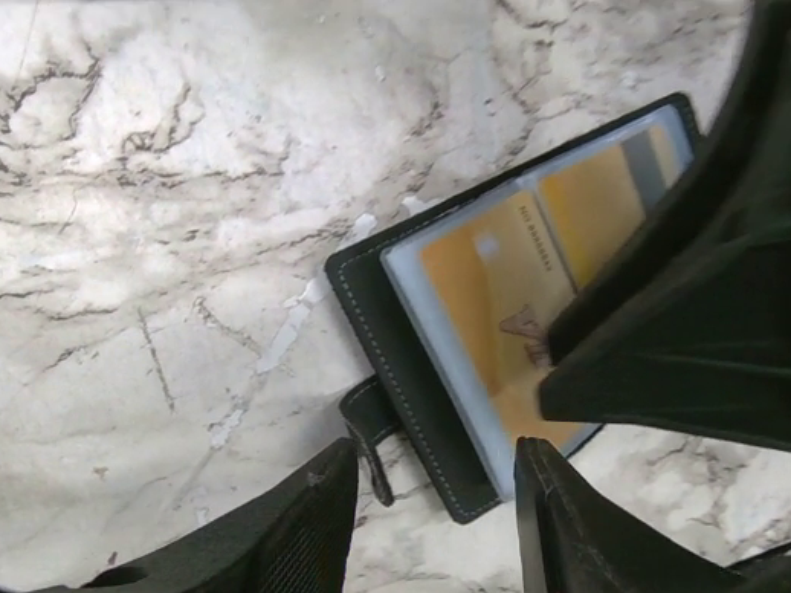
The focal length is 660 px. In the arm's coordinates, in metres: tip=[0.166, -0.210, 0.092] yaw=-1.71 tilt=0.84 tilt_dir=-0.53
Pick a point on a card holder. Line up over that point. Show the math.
Card holder: pixel (397, 399)
Spot straight below the gripper: (350, 399)
Offset right in the picture: about 0.015 m
Offset up in the picture: about 0.000 m
Picture right, in the arm's axes = (cos(yaw), sin(yaw)) = (cos(-1.71), sin(-1.71)) = (-0.139, -0.990)
Picture up, in the arm's axes = (-sin(yaw), cos(yaw)) = (0.990, -0.139)
Move = offset right * picture right + offset up * picture up = 0.015 * (-0.139, -0.990) + 0.000 * (0.990, -0.139) = (-0.002, -0.015) m
New position = tip + move = (0.166, -0.210) + (-0.002, -0.015) = (0.164, -0.225) m
Length of the move = sqrt((-0.002)^2 + (-0.015)^2) = 0.015 m
Lined up before the move (within 0.02 m)? 0.015 < 0.02, so yes
